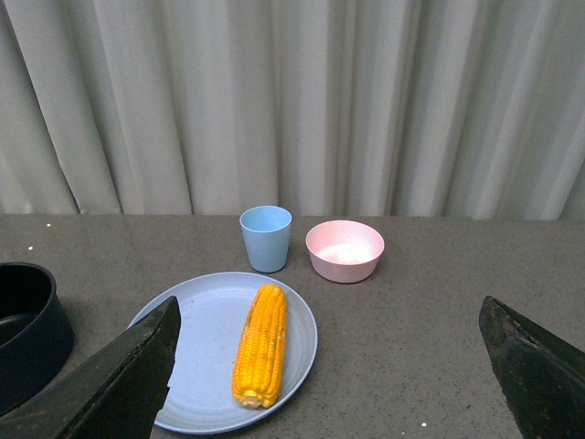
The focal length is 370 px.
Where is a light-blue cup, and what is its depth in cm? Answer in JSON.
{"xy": [265, 244], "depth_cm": 52.6}
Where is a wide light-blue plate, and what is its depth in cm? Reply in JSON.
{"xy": [199, 406], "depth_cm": 36.7}
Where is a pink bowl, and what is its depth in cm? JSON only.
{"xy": [345, 249], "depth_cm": 60.5}
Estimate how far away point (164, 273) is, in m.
0.56
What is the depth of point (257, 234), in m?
0.52
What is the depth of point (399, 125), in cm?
65.7
